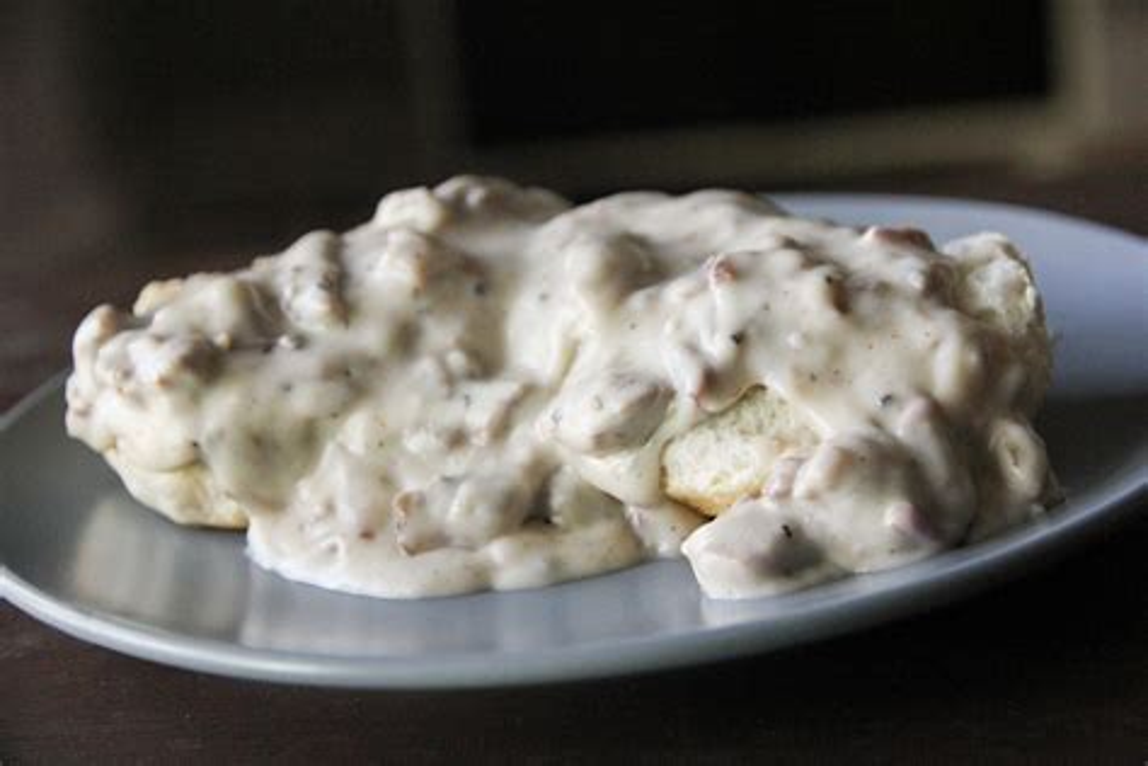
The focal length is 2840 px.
What size is the food on plate at (584, 396) along its longest edge? Spell it out. Answer: sixteen centimetres
